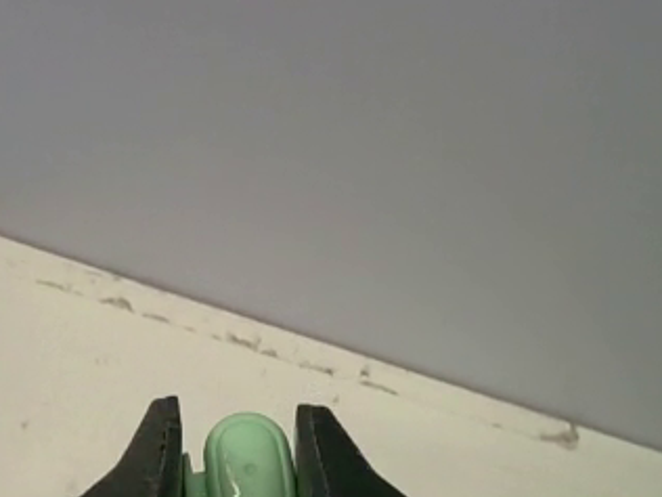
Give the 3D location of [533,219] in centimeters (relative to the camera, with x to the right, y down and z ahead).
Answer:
(7.1, -1.0, 30.0)

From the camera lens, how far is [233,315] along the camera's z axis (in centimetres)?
42.5

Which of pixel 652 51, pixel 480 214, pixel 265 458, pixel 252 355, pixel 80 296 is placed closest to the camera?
pixel 265 458

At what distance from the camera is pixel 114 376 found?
0.402 m

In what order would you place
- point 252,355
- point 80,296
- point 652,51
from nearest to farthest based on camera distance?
point 652,51
point 252,355
point 80,296

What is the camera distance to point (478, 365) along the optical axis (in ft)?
1.239

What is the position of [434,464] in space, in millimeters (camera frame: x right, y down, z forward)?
(46, 97, 369)

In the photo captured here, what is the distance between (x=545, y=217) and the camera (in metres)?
0.297

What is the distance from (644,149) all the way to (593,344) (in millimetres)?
102

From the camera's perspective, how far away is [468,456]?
372mm

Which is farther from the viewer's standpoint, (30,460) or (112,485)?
(30,460)

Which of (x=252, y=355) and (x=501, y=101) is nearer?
(x=501, y=101)

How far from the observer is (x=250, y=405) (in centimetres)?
39.0

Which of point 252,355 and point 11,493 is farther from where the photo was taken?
point 252,355

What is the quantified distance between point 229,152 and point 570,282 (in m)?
0.142

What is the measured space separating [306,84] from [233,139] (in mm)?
49

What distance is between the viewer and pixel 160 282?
43.3 centimetres

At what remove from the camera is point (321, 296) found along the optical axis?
0.385 metres

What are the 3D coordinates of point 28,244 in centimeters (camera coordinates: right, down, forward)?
(-17.3, -0.3, 45.9)

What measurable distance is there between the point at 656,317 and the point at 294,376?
0.547ft

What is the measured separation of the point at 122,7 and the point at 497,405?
23.9 centimetres

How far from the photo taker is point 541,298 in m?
0.329

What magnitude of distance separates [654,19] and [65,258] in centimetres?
32.9
